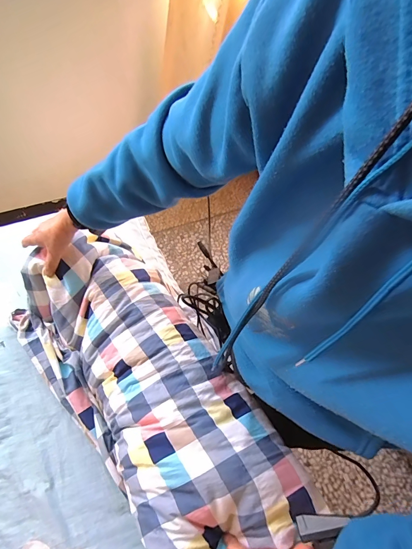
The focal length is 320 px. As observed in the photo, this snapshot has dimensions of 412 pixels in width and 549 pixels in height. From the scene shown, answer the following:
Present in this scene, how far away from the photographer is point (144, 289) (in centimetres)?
60.0

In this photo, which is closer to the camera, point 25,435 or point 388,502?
point 25,435

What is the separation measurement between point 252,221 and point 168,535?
1.364ft

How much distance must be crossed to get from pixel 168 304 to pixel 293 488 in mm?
345

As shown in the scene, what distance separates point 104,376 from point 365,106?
51.8cm

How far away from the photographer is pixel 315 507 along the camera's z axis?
0.450 metres

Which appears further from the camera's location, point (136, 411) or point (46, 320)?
point (46, 320)

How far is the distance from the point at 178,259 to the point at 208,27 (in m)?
0.905

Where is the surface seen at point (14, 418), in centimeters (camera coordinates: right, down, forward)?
(-41.6, 31.4, 60.7)

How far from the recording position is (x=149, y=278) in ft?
2.083

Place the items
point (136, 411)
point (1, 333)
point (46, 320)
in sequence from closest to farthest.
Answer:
point (136, 411) < point (46, 320) < point (1, 333)

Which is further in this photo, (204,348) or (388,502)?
(388,502)

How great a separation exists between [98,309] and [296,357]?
0.378 meters

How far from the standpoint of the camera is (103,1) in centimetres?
111.8

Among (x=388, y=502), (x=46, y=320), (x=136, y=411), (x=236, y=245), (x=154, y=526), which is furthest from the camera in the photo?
(x=388, y=502)

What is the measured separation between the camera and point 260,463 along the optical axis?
0.444 meters

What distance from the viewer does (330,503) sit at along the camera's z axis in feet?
3.631

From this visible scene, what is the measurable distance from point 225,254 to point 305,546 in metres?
1.364

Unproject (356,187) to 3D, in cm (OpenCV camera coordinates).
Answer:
(7.4, -4.3, 18.3)

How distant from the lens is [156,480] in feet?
1.395

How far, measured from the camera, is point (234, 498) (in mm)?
419

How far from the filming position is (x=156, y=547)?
1.276 feet

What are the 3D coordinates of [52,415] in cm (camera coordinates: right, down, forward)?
(-33.4, 30.8, 62.1)
